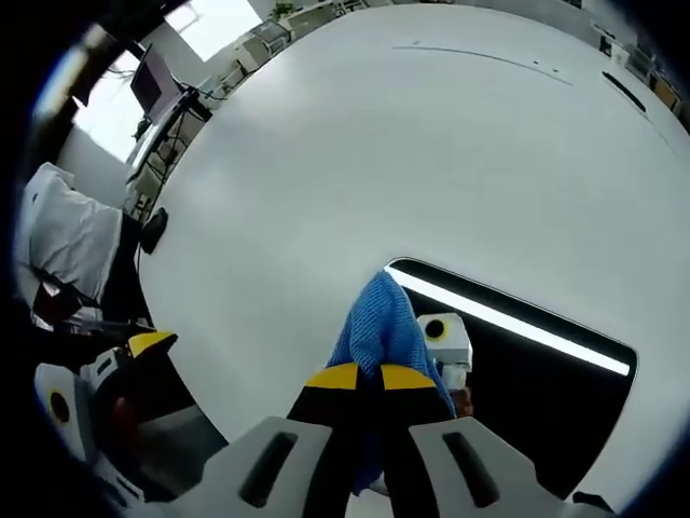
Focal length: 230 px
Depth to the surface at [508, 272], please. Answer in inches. around 5.1 inches
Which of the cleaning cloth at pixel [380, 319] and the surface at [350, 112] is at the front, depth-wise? the cleaning cloth at pixel [380, 319]
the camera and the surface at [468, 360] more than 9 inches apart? no
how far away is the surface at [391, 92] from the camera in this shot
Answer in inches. around 8.6 inches
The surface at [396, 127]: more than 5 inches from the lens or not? yes
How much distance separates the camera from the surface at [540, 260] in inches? around 4.8 inches
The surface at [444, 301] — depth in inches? around 5.3 inches
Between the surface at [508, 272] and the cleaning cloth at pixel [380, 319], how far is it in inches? around 3.8 inches
